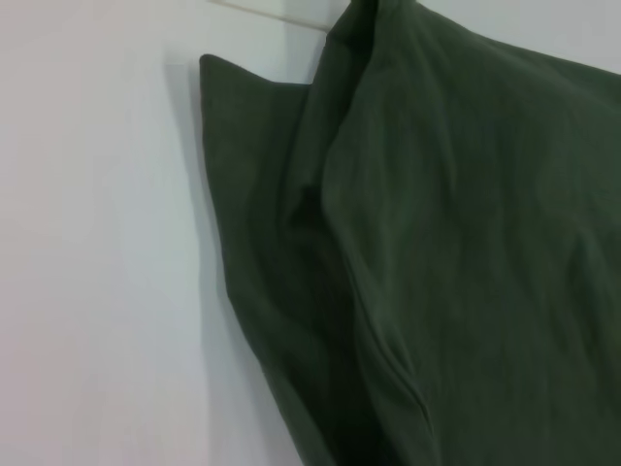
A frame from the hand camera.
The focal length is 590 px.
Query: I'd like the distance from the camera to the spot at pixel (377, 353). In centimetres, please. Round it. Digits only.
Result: 21
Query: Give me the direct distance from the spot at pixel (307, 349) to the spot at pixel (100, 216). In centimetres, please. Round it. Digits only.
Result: 9
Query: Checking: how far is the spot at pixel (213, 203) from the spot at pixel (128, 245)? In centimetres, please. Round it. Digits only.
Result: 4
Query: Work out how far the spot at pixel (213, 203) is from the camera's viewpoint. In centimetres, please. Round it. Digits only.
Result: 23
